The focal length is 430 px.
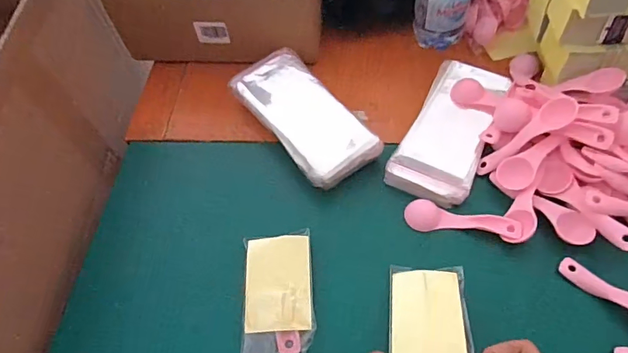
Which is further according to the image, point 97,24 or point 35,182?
point 97,24

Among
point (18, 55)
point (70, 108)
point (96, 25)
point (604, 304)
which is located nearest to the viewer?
point (604, 304)

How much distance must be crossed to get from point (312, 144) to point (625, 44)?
13.46 inches

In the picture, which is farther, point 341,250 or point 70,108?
point 70,108

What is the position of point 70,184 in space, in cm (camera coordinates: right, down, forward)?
(-27.0, 1.0, 49.4)

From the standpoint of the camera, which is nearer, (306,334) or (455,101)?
(306,334)

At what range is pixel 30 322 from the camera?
0.424 metres

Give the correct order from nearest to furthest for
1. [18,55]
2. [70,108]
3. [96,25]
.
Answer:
1. [18,55]
2. [70,108]
3. [96,25]

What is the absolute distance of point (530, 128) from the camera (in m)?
0.436

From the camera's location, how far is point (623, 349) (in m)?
0.349

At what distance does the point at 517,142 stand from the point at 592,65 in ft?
0.416

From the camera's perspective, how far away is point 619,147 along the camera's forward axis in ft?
1.390

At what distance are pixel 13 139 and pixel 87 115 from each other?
124 mm

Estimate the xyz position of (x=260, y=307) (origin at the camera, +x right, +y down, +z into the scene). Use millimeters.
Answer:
(-48, 119, 387)

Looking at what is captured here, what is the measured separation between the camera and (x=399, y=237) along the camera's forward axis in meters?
0.430

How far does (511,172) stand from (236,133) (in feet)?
1.008

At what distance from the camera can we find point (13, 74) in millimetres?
426

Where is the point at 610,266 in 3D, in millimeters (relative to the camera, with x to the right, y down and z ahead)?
(282, 86, 396)

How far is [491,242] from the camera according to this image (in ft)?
1.385

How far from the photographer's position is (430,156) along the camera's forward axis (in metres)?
0.471

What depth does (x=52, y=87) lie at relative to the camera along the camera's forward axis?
0.481 metres

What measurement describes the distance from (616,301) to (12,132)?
22.50 inches

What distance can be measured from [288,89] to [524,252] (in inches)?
12.17
